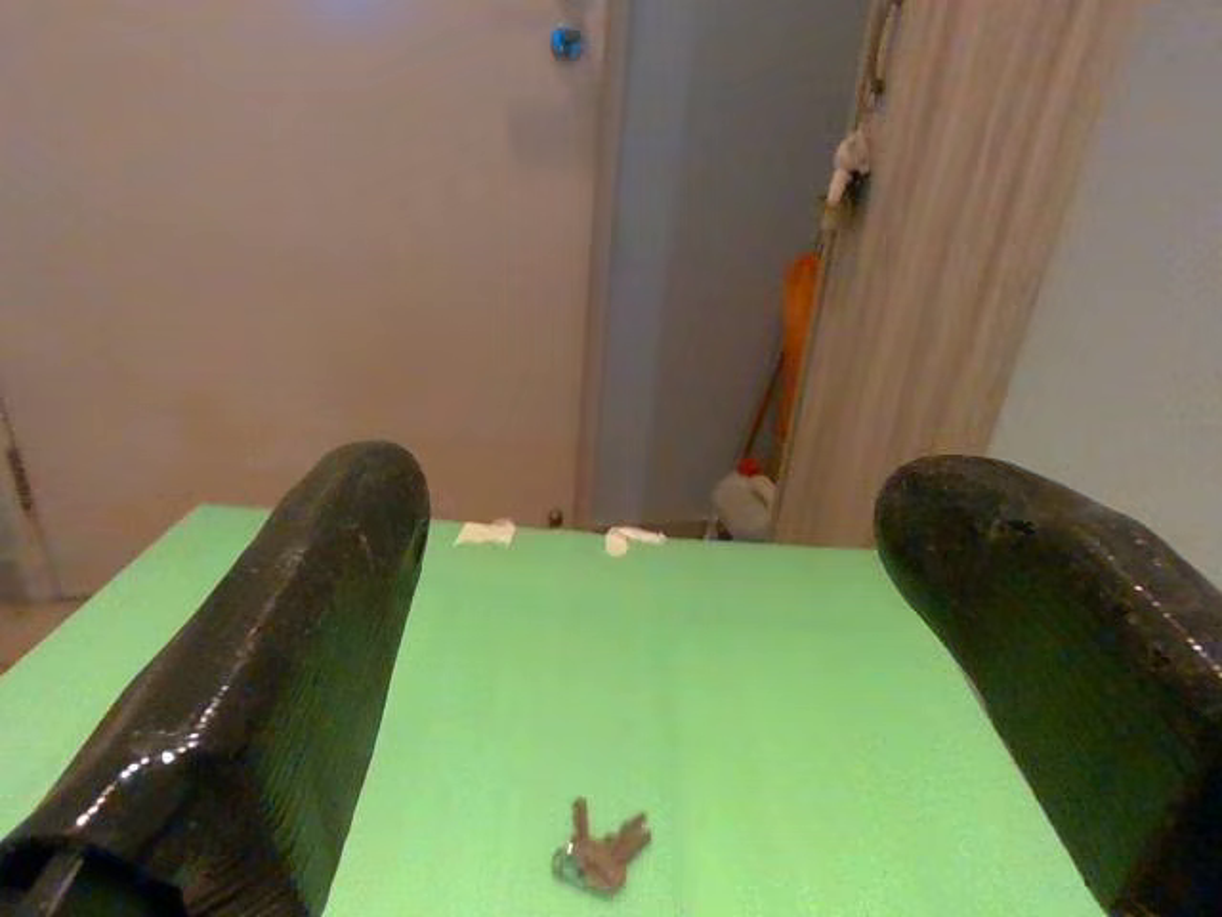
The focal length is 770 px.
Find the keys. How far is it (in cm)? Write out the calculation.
Location: (602, 853)
Opposite edges: (569, 836), (635, 861)
Apparent size = √((635 − 569)² + (861 − 836)²) = 71 px
True size ≈ 3.2 cm
Depth = focal length × true size ÷ apparent size = 770 × 3.2 ÷ 71 = 34.7 cm
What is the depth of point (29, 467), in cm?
101.9
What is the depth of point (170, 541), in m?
0.557
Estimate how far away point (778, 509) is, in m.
1.013
